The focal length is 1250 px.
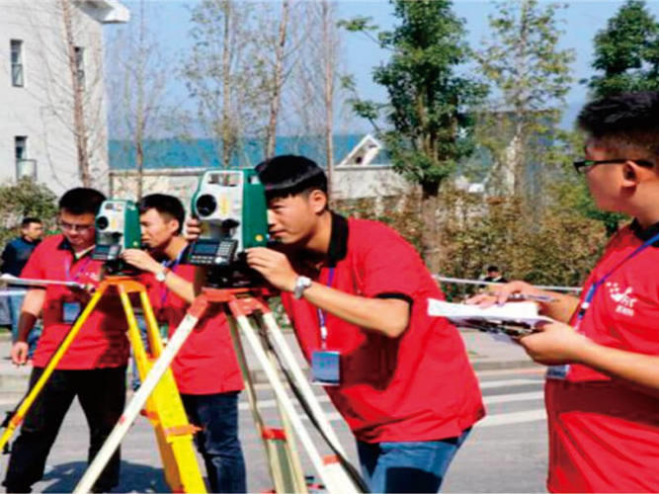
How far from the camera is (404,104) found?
17599 millimetres

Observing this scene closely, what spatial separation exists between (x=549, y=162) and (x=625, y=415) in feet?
70.8

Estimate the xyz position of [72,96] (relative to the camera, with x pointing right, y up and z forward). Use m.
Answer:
(-4.81, 2.82, 23.34)

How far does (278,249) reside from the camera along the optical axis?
4.11m

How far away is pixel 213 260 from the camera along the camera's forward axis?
3.83m

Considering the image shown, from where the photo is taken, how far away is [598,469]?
295cm

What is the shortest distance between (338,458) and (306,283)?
59 centimetres

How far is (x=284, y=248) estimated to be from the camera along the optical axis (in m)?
4.09

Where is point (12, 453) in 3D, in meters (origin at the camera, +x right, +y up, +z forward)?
(-1.66, -1.09, 6.54)

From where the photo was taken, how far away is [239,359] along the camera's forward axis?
4217mm

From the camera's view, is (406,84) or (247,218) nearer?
(247,218)

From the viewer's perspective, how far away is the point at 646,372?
2.76m

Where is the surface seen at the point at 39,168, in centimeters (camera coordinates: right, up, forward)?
(-774, 209, 3322)

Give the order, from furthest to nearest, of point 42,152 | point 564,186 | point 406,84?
point 42,152 > point 564,186 > point 406,84

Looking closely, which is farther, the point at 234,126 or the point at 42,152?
the point at 42,152

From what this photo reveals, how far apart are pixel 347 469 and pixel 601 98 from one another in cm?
145

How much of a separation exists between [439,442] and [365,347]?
0.40m

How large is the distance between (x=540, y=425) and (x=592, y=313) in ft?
23.5

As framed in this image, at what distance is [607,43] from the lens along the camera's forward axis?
1947 centimetres

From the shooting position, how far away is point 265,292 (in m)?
3.98

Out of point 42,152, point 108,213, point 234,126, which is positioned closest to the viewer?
point 108,213

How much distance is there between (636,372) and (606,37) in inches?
687
